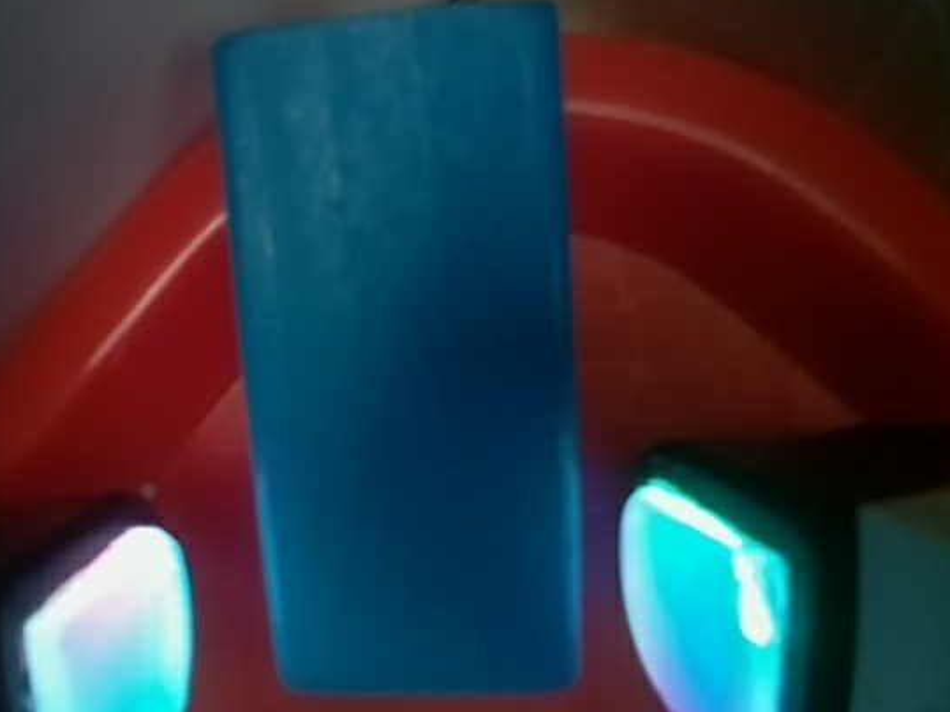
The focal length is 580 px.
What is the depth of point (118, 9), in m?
0.052
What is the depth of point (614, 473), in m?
0.066
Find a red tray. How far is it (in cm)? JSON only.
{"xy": [774, 282], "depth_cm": 6.0}
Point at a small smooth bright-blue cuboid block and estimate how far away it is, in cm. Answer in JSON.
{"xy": [393, 141], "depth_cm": 5.1}
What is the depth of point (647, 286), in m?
0.067
